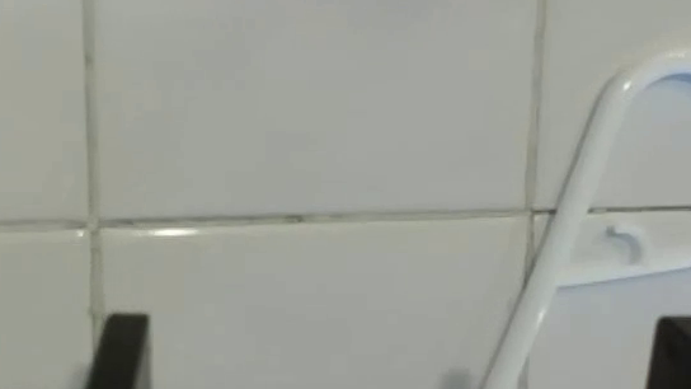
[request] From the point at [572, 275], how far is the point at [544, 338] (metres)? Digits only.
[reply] 0.019
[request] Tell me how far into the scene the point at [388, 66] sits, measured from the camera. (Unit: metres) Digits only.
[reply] 0.243
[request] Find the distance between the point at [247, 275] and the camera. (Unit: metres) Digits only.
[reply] 0.240
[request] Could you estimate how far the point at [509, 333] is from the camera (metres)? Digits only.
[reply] 0.259
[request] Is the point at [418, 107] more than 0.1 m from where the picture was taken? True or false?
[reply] true
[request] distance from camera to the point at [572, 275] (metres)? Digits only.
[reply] 0.262
